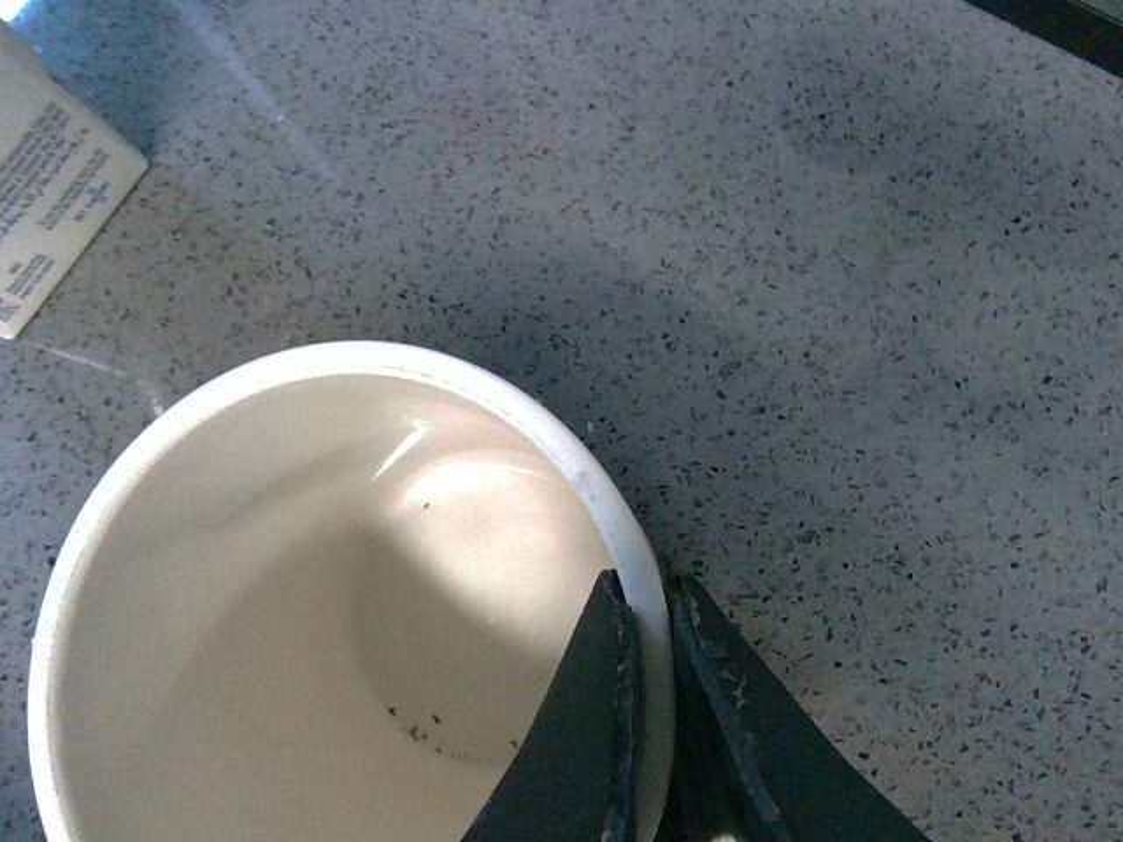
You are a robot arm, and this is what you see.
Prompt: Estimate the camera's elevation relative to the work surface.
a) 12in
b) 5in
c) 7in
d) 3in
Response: c) 7in

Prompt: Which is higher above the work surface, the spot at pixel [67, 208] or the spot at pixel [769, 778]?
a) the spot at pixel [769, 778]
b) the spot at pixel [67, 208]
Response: a) the spot at pixel [769, 778]

